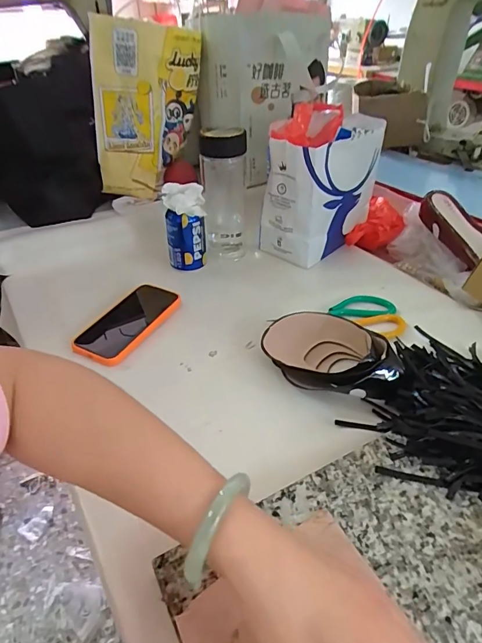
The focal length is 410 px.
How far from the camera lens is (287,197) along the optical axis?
68.8 centimetres

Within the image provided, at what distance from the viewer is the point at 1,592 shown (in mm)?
980

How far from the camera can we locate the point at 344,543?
0.347m

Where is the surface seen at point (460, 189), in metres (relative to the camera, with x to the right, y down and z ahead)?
(0.639, -0.384, 1.201)

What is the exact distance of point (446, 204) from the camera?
766 mm

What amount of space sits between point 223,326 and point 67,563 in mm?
829

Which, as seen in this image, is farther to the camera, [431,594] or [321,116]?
[321,116]

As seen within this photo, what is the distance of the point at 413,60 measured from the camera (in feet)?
3.723

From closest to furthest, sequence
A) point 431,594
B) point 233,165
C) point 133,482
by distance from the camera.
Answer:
point 133,482 < point 431,594 < point 233,165

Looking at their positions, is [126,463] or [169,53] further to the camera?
[169,53]

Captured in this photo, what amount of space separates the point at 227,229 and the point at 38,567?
37.24 inches

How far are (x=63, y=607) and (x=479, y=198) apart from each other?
1.509 m

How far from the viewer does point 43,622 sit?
92.4 cm

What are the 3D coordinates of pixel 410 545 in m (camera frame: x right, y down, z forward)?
(0.143, 0.188, 0.347)

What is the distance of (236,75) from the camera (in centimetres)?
83.5

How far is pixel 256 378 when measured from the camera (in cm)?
53.8

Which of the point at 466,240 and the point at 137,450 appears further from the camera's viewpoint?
the point at 466,240

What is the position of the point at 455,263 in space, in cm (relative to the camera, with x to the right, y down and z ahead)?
(38.9, -10.5, 74.9)

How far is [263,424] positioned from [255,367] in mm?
99

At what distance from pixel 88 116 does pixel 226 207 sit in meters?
0.311

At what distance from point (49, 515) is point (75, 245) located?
0.787 m

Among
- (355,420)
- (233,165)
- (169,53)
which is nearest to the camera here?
(355,420)

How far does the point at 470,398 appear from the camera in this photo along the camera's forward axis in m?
0.432
